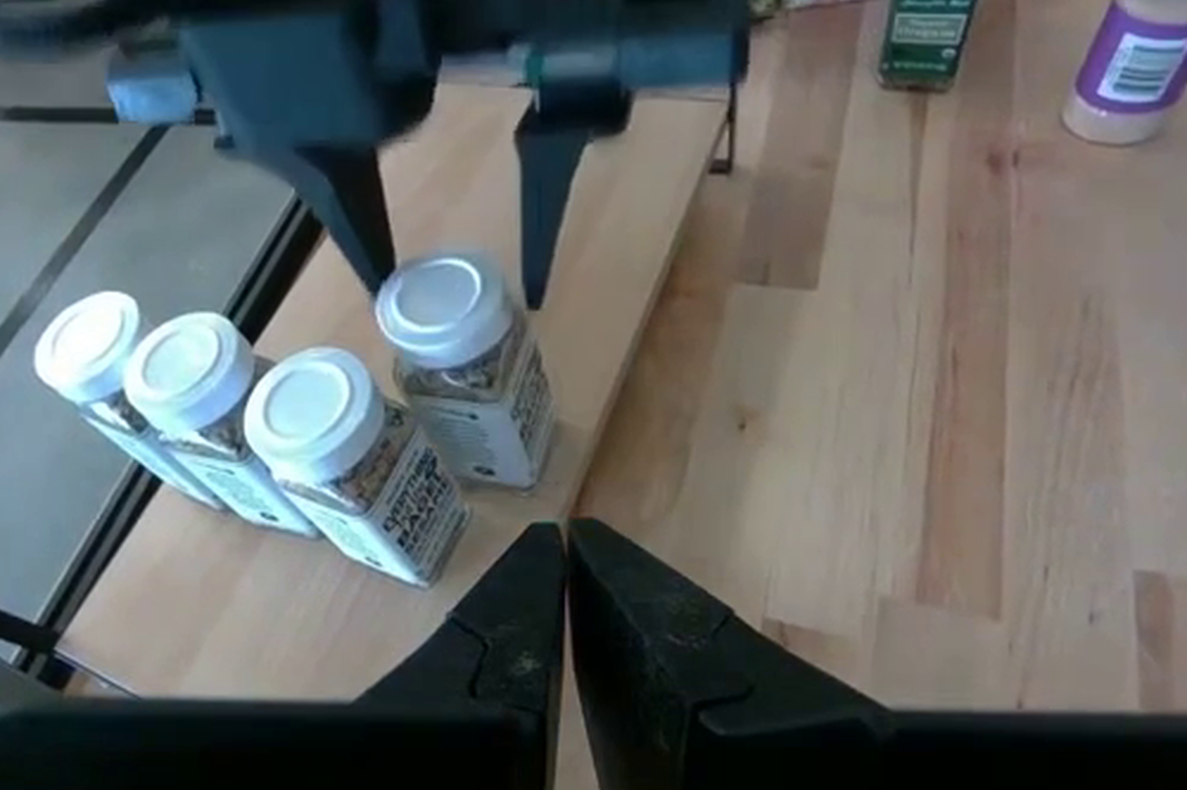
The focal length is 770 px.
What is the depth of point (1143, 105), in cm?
38.5
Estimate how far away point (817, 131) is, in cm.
46.3
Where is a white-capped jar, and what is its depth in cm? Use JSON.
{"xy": [345, 449], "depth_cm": 23.9}
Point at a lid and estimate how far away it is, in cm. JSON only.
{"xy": [191, 359], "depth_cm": 27.0}
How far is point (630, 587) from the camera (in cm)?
8.1
